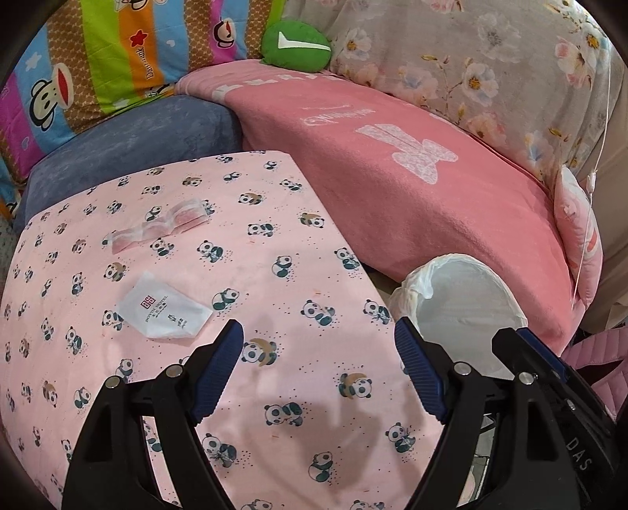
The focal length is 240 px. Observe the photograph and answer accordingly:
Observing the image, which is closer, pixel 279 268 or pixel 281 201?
pixel 279 268

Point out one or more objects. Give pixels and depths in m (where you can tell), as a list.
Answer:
- trash bin (471,310): 0.389 m
- clear wrapper (161,230)
- white sachet (165,312): 0.209 m

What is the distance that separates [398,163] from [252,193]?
27.8 cm

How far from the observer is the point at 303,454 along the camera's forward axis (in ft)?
0.54

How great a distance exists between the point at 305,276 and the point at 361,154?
0.28m

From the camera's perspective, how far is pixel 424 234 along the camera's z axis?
16.81 inches

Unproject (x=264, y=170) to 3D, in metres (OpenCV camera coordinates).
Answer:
(-0.099, -0.156, 0.407)

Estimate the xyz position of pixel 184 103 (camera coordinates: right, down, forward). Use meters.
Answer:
(-0.467, -0.531, 0.613)

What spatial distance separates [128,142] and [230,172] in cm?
38.9

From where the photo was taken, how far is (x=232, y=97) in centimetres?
57.4

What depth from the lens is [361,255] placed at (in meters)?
0.54

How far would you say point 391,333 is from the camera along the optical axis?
25.9 centimetres

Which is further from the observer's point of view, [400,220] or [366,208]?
[366,208]

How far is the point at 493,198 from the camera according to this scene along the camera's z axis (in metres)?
0.46

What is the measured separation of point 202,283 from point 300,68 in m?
1.13

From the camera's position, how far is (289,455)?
16.3cm

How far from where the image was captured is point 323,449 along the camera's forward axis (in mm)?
171

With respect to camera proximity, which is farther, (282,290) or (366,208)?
(366,208)
